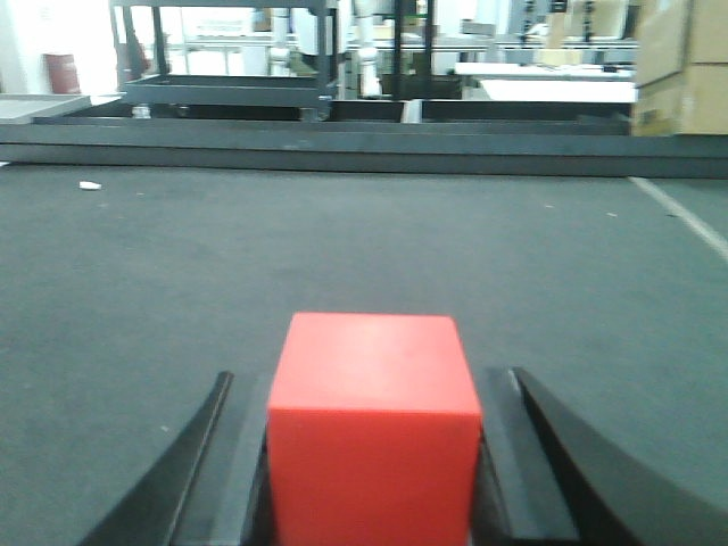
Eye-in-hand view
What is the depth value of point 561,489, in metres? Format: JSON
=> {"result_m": 0.080}
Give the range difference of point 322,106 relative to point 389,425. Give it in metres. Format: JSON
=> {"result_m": 1.566}
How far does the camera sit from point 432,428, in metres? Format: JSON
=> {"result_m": 0.090}
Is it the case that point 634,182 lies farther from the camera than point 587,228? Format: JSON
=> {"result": true}
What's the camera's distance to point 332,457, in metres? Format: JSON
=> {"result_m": 0.092}
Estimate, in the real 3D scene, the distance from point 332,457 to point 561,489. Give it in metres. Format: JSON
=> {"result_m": 0.035}
